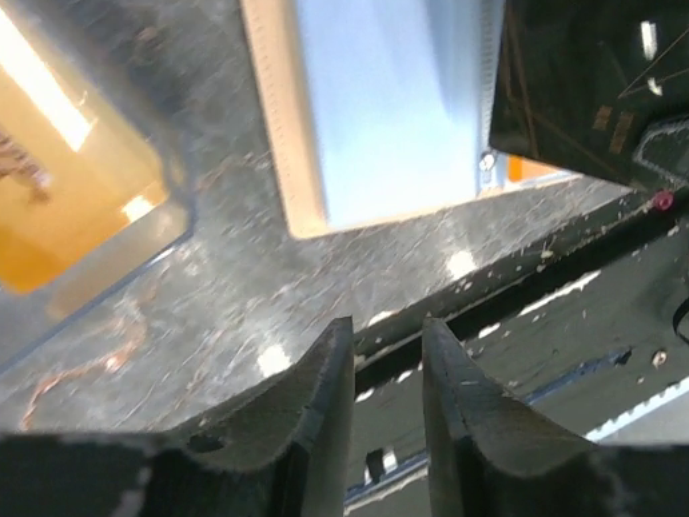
**For this image, determine the depth of the black card at (600, 60). Report lengths in inches. Return JSON.**
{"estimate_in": 5.8}

**what's the real distance the point at (541, 493) to the black card at (600, 60)
Report lengths in inches. Return JSON.**
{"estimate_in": 5.4}

**Check whether the distance from the camera to the table at (220, 299) exceeds 4.5 inches. Return JSON.**
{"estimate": true}

**From where the camera stands, is the point at (337, 384) or the point at (395, 392) closer? Return JSON.**
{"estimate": "point at (337, 384)"}

